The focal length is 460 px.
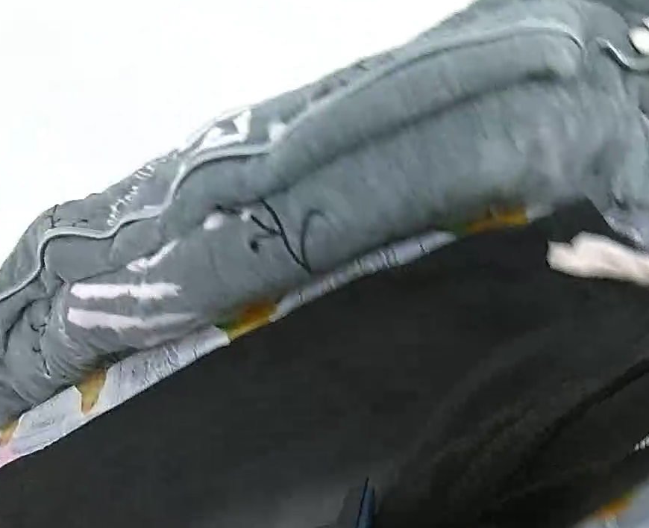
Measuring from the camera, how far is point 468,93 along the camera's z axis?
1.038 ft

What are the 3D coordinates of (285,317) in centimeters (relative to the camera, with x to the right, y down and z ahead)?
(-3.4, 4.6, 40.0)

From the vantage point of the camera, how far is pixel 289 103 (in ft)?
1.376

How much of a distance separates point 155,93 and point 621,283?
683 millimetres

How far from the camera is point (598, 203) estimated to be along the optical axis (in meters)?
0.324

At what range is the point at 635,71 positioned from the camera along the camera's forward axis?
0.299 metres

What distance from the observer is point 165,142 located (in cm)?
70.3

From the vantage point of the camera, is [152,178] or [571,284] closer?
[571,284]

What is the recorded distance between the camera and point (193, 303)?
0.423 metres

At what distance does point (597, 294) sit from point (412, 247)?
0.619 ft

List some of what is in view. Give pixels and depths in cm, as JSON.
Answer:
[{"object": "quilted grey fabric duvet", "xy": [481, 148], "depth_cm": 32.8}]

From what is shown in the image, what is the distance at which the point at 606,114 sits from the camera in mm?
293

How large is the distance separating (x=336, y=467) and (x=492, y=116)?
26.4 cm

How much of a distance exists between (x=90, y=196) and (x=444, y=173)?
18.08 inches

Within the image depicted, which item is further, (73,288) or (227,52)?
(227,52)

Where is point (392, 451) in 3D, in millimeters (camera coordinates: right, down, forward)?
(33, 93, 214)

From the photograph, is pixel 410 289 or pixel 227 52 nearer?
pixel 410 289

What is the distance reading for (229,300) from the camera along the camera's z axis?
426 millimetres
